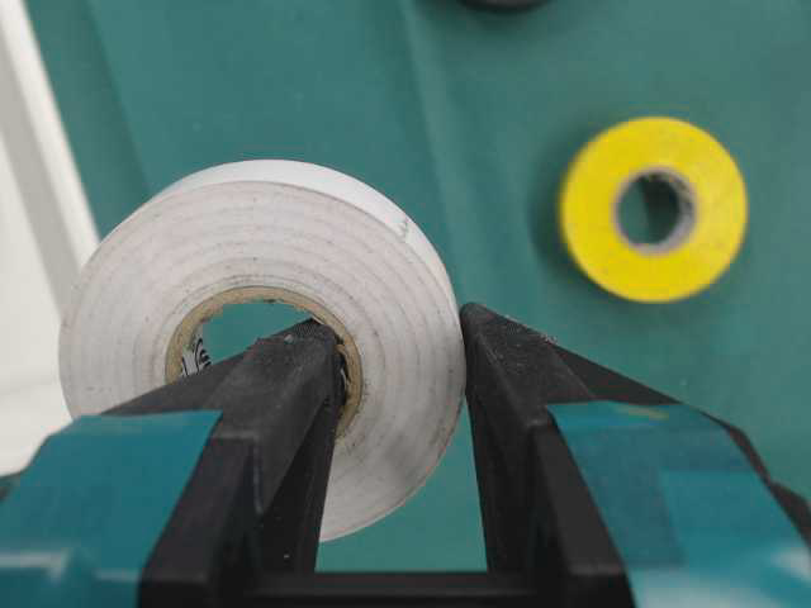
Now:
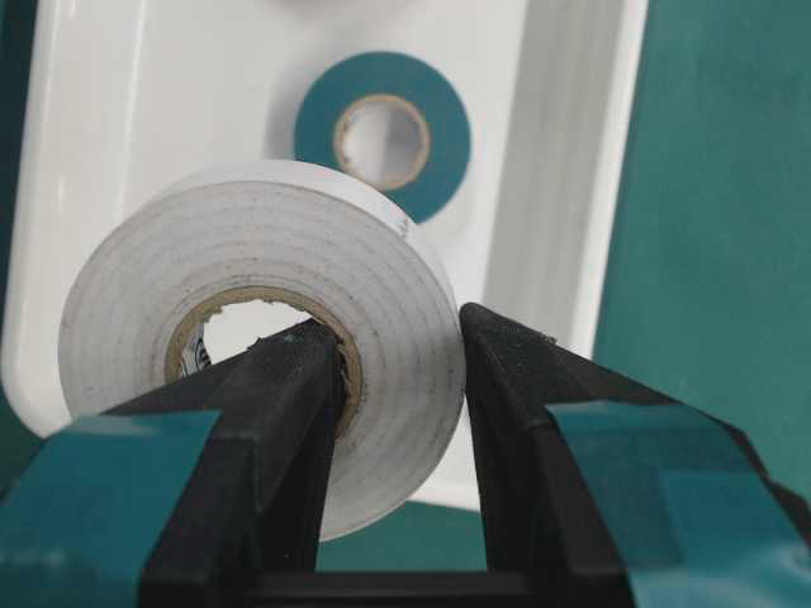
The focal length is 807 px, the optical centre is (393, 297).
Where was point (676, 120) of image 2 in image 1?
[137, 31]
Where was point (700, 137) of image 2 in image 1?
[164, 36]
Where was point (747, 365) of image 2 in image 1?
hidden
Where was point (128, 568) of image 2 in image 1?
on the gripper
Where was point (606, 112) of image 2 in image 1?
[17, 55]
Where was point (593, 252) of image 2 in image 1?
[61, 184]
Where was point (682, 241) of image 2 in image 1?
[193, 136]
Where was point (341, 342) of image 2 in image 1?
moved
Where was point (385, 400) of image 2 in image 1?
moved
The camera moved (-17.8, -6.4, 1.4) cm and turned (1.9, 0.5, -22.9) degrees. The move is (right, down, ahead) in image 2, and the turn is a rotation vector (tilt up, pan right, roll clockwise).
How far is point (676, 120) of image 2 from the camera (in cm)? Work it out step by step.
In image 1: (137, 31)
Lens distortion: small
Without the rotation = (137, 31) rotated by (-1.9, -0.5, 22.9) degrees = (250, -20)
Disparity in x = 250 − 676 = -426 px
Pixels from centre = 250 − 393 = -143 px
Depth = (focal length × move right − pixels from centre × move ahead) ÷ disparity = (807 × (-17.8) − (-143) × 1.4) ÷ (-426) = (-14364.6 − (-200.2)) ÷ (-426) = -14164.4 ÷ (-426) = 33.2 cm
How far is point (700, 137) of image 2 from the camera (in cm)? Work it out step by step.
In image 1: (164, 36)
Lens distortion: small
Without the rotation = (164, 36) rotated by (-1.9, -0.5, 22.9) degrees = (273, -5)
Disparity in x = 273 − 700 = -427 px
Pixels from centre = 273 − 393 = -120 px
Depth = (focal length × move right − pixels from centre × move ahead) ÷ disparity = (807 × (-17.8) − (-120) × 1.4) ÷ (-427) = (-14364.6 − (-168)) ÷ (-427) = -14196.6 ÷ (-427) = 33.2 cm
